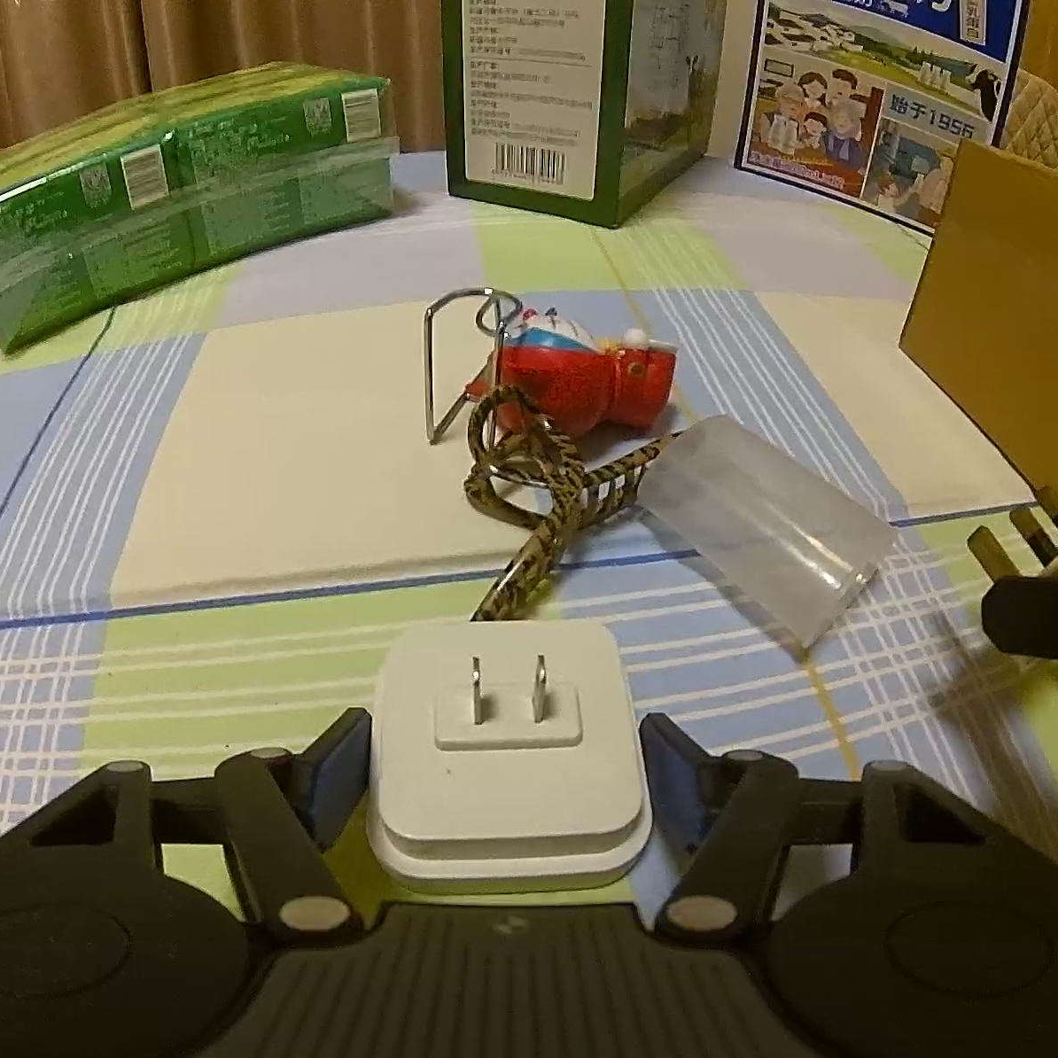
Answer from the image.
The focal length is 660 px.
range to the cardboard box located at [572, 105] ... 32.4 centimeters
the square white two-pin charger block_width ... 5.4 centimeters
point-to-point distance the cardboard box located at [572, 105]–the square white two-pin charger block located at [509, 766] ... 37.1 centimeters
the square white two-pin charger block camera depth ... 12.7 centimeters
